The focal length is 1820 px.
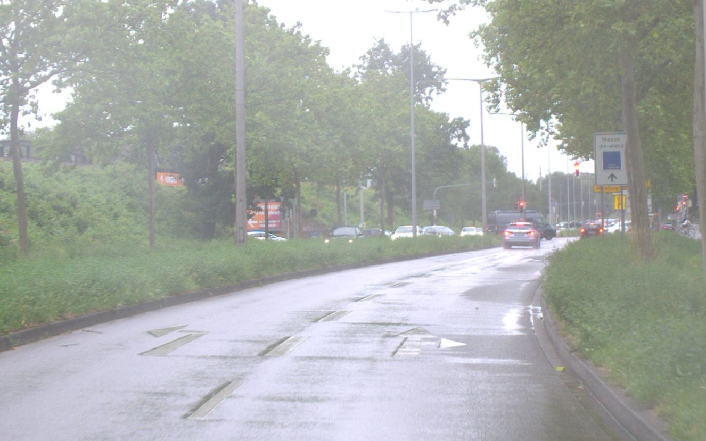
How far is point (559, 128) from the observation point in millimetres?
16805

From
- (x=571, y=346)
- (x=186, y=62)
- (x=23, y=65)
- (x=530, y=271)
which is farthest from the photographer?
(x=186, y=62)

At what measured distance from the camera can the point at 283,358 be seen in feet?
59.4

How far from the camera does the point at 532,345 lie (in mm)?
16750

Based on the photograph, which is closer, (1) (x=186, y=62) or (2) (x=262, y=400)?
(2) (x=262, y=400)

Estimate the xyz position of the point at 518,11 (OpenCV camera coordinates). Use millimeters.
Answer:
(1513, -1891, 16700)

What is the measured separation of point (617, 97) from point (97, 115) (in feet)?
171

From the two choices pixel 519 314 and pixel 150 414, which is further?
pixel 519 314

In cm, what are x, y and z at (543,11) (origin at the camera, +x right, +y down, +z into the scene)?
(174, -189, 1671)

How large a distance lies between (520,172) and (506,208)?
363 mm

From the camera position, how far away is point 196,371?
56.2 ft

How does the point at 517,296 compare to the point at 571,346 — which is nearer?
the point at 517,296

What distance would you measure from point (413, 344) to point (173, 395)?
5.64 metres

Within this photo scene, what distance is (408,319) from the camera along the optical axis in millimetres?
16937

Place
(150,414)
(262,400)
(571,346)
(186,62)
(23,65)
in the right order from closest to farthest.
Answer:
(150,414)
(262,400)
(571,346)
(23,65)
(186,62)

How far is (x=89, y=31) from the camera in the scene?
165ft

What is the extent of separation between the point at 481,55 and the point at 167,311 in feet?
35.9

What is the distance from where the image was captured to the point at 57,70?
168 feet

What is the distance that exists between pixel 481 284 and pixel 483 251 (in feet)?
1.05

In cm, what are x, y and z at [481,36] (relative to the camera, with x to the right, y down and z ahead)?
(118, -167, 1673)

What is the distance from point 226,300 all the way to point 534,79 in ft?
45.8

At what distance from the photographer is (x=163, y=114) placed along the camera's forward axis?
66.7 meters

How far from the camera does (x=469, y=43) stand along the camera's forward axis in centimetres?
1672
